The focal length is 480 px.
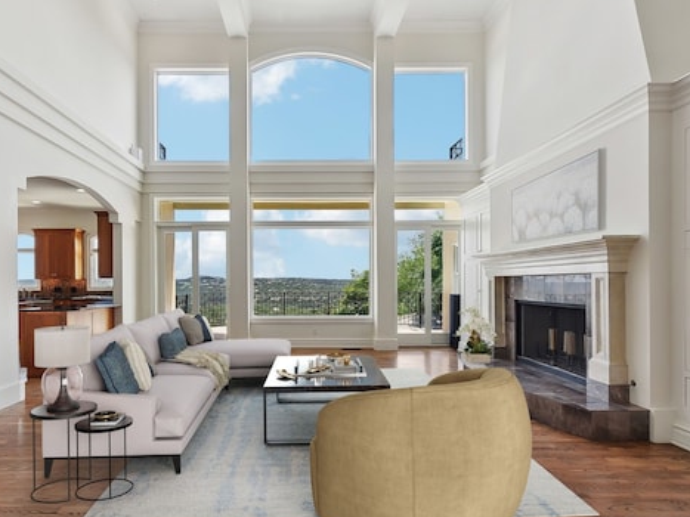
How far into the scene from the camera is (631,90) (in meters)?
3.86

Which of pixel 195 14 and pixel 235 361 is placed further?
pixel 195 14

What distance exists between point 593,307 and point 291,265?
546 centimetres

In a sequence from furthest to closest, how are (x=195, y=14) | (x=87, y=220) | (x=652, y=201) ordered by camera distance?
1. (x=87, y=220)
2. (x=195, y=14)
3. (x=652, y=201)

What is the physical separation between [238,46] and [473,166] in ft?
15.2

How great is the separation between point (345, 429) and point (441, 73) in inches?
325

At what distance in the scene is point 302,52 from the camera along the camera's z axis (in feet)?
28.6

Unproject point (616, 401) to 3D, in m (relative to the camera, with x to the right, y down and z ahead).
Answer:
(2.14, 1.14, 3.88)

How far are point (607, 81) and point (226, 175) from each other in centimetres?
608

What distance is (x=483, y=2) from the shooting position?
8.22m

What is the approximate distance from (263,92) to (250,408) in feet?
20.7

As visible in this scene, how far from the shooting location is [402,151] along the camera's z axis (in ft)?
28.9

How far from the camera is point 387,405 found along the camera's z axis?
1934 millimetres

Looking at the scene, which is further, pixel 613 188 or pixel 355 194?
pixel 355 194

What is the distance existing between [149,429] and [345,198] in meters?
6.31

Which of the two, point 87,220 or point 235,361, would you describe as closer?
point 235,361

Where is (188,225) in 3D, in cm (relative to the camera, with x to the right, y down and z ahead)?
(-284, -60, 847)

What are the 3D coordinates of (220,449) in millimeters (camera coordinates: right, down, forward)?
(-899, 1381, 3330)

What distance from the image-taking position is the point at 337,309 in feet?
28.5

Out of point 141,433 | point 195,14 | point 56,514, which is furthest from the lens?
point 195,14

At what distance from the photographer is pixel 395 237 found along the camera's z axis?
836cm

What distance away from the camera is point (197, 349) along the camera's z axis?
5.08m

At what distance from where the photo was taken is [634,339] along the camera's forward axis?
154 inches
